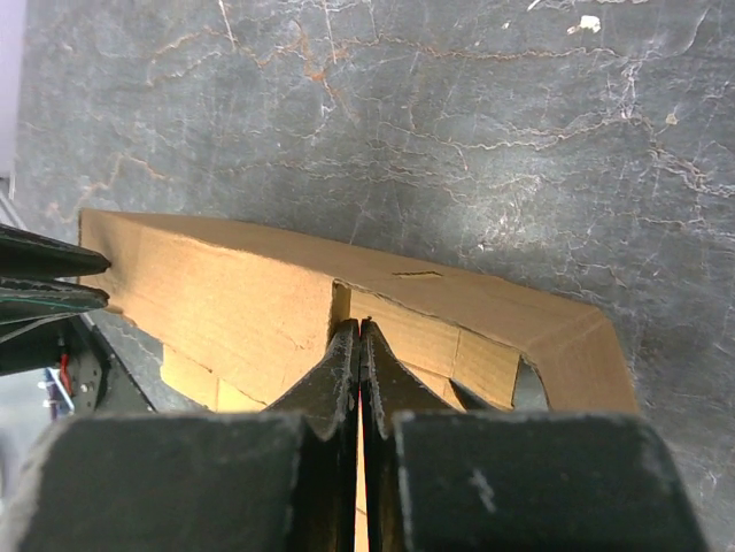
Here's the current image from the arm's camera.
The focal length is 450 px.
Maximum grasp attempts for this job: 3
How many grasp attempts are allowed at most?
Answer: 3 attempts
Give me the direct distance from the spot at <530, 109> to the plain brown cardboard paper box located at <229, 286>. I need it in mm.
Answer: 133 millimetres
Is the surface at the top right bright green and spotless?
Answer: No, it's grey and scratched.
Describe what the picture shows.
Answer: A black gripper reaches over an open brown cardboard box on a worn grey surface, with two more dark fingertips at the left.
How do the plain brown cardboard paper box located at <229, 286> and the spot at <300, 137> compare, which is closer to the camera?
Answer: the plain brown cardboard paper box located at <229, 286>
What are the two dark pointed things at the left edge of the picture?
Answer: Black gripper fingertips
